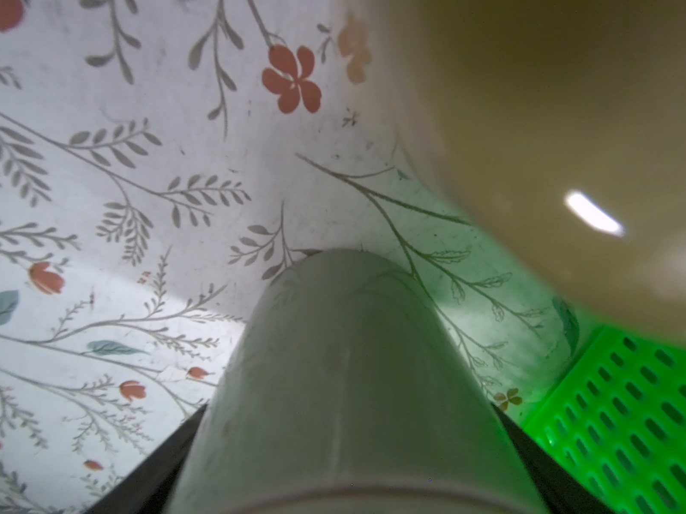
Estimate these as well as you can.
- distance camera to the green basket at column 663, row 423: 91 mm
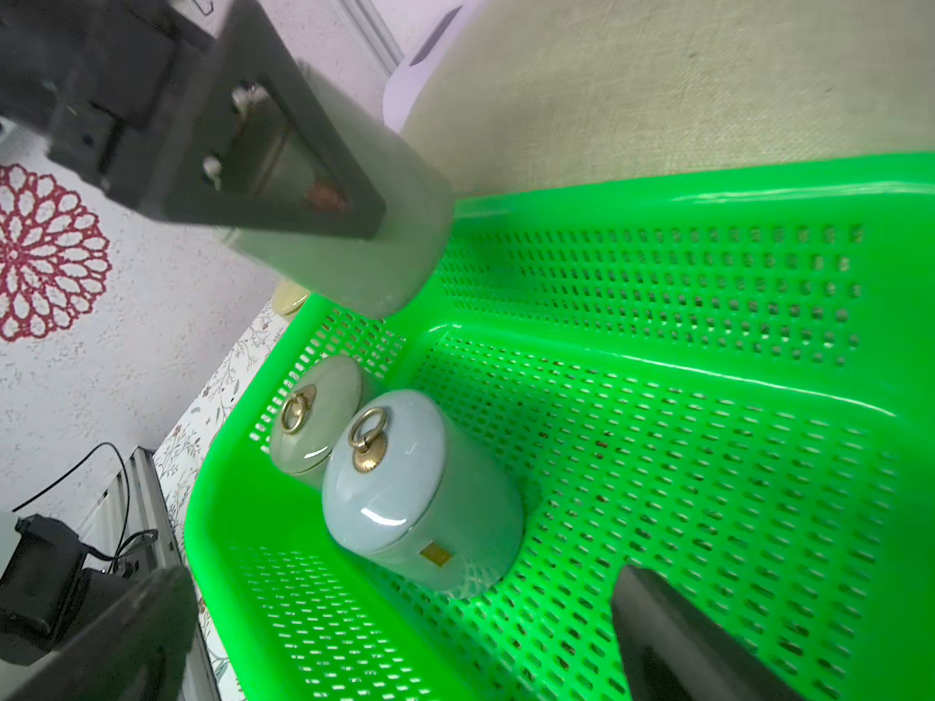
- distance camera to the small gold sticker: 212 mm
